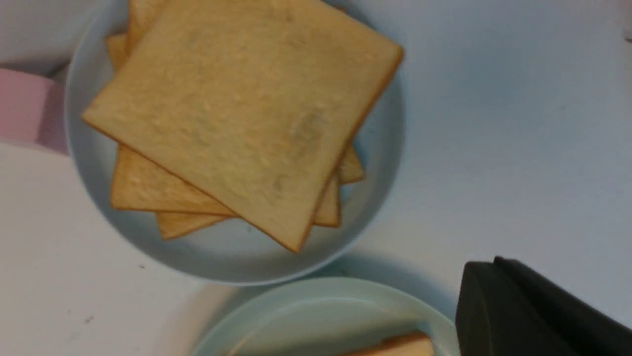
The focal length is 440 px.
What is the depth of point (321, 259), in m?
0.245
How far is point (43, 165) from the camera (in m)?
0.265
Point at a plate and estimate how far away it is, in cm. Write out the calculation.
Location: (321, 317)
Edge pixels: (227, 316), (444, 316)
Size in pixels = 444 - 227 = 217 px
Physical size: about 11.9 cm
Distance from the camera = focal length * physical size / size in pixels = 440 * 11.9 / 217 = 24.1 cm
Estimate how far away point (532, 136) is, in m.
0.275
